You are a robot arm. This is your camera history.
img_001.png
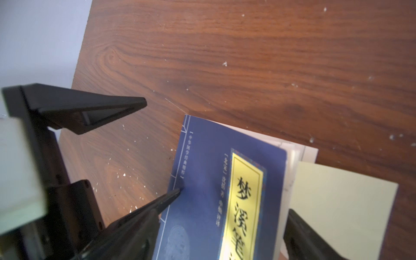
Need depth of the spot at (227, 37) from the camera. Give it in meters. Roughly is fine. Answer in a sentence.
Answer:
The distance from the camera to the spot at (227, 37) is 0.16 m.
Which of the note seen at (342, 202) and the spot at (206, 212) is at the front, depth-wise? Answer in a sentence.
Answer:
Measured from the camera, the closer of the note seen at (342, 202) and the spot at (206, 212) is the note seen at (342, 202).
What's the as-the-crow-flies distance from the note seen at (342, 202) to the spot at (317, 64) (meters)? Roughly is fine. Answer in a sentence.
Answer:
The direct distance between the note seen at (342, 202) and the spot at (317, 64) works out to 0.10 m.
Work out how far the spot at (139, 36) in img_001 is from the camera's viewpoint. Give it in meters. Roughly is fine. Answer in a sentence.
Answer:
The spot at (139, 36) in img_001 is at a depth of 0.25 m.
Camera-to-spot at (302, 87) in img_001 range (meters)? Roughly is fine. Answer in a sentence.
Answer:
Relative to the camera, the spot at (302, 87) in img_001 sits at a depth of 0.12 m.
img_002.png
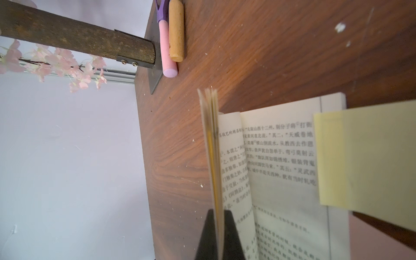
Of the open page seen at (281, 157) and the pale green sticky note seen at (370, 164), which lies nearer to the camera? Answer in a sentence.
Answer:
Weighing the open page seen at (281, 157) against the pale green sticky note seen at (370, 164) for camera distance, the nearer is the pale green sticky note.
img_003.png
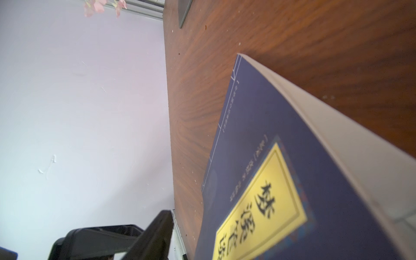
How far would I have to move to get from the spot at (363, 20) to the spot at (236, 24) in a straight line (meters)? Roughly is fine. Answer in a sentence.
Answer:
The 3D distance between the spot at (363, 20) and the spot at (236, 24) comes to 0.10 m.
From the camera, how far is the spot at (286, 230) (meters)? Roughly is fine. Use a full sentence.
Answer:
The distance from the camera to the spot at (286, 230) comes out to 0.07 m.
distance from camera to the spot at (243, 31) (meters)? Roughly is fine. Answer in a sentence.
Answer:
In camera coordinates, the spot at (243, 31) has a depth of 0.13 m.
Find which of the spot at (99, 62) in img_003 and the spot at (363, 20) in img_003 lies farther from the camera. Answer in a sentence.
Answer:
Between the spot at (99, 62) in img_003 and the spot at (363, 20) in img_003, the object deeper in the scene is the spot at (99, 62) in img_003.
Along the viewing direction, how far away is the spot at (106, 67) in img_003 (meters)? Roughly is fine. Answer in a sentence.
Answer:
The z-distance from the camera to the spot at (106, 67) in img_003 is 0.49 m.
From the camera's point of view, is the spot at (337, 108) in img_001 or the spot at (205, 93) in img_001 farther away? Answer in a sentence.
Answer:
Of the spot at (205, 93) in img_001 and the spot at (337, 108) in img_001, the one with the larger depth is the spot at (205, 93) in img_001.
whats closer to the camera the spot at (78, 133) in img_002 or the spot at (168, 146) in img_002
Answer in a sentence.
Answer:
Between the spot at (78, 133) in img_002 and the spot at (168, 146) in img_002, the lens is nearest to the spot at (168, 146) in img_002.
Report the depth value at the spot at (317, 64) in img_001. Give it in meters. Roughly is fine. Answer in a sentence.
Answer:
The z-distance from the camera to the spot at (317, 64) in img_001 is 0.11 m.
